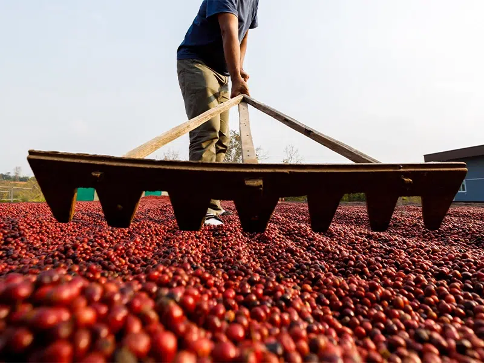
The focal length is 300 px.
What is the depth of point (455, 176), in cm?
57.8
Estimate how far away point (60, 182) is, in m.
0.508
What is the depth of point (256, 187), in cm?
51.2
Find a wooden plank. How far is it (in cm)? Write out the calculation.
Pixel: (242, 187)
Opposite edges: (36, 178), (457, 190)
Size in pixels = √((457 - 36)² + (190 - 178)²) = 421 px
Real size ≈ 75.0 cm
Distance from the camera = focal length × real size / size in pixels = 300 × 75.0 / 421 = 53.4 cm
